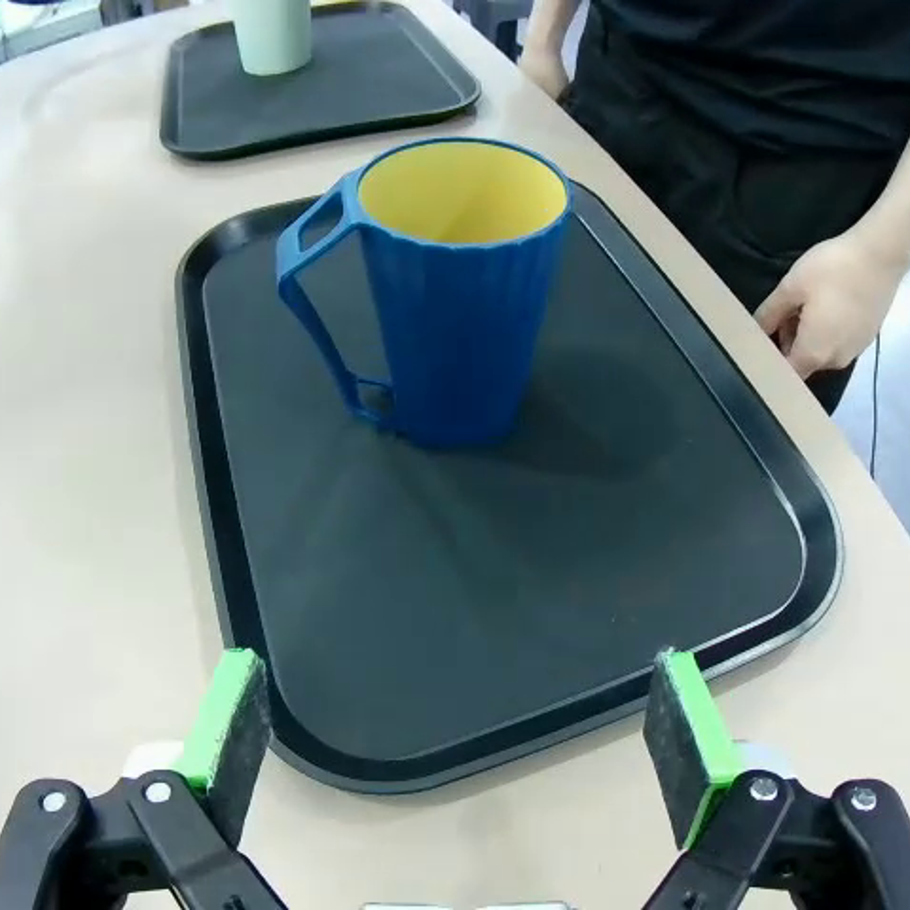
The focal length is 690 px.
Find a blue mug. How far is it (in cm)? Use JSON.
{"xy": [459, 218], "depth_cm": 27.2}
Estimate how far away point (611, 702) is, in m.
0.24
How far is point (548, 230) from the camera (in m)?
0.22
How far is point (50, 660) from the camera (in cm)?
24.7
